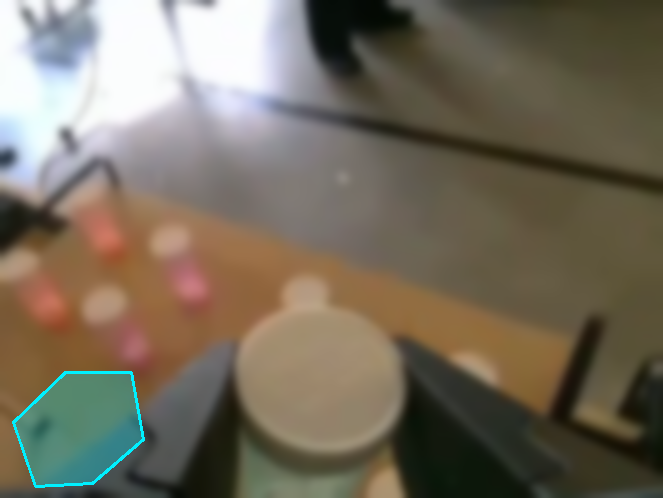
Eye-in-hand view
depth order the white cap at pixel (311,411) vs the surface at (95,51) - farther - the surface at (95,51)
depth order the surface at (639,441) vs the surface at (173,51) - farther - the surface at (173,51)
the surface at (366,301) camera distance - 0.41 meters
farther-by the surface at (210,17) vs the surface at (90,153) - 0.62 meters
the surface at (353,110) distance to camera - 2.26 meters
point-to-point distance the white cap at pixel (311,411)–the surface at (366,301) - 0.33 meters
